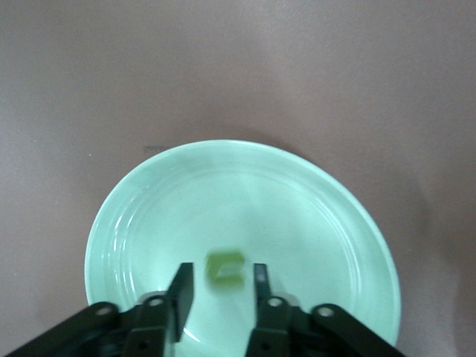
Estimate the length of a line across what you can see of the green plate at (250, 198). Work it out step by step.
Actual size ≈ 18.4 cm
Edges: (85, 260), (381, 235)
Apparent size = √((381 − 85)² + (260 − 235)²) = 297 px
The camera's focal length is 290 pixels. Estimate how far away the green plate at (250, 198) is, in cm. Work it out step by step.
Distance from the camera = focal length × actual size ÷ apparent size = 290 × 18.4 ÷ 297 = 18.0 cm
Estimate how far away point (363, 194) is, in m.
0.177
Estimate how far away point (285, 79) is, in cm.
17.4
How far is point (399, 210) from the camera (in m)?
0.174
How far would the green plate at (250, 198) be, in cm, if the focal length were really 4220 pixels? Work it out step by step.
Distance from the camera = focal length × actual size ÷ apparent size = 4220 × 18.4 ÷ 297 = 261.4 cm
